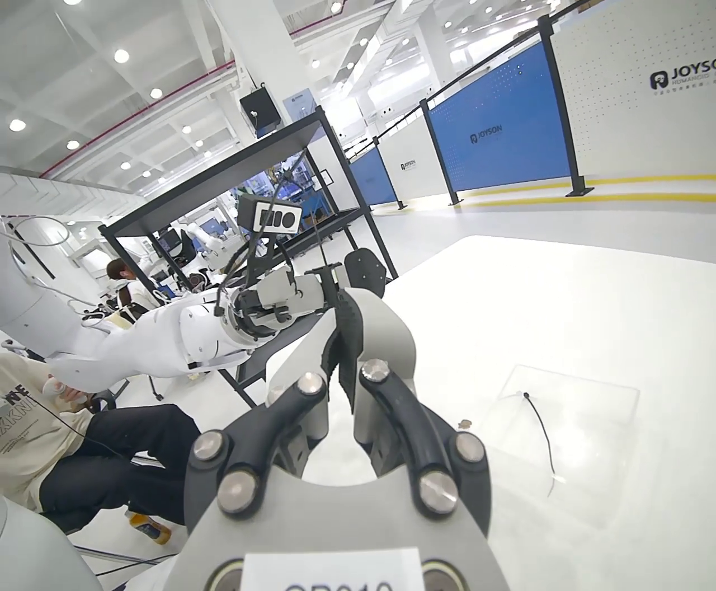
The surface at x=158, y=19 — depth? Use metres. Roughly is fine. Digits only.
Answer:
2.8
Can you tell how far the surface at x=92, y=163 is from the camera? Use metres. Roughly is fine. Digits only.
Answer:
3.7
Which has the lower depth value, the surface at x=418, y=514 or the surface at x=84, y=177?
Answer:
surface at x=418, y=514
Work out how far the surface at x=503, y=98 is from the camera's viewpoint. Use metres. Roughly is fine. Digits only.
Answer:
1.6
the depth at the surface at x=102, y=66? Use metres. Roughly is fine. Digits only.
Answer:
2.9
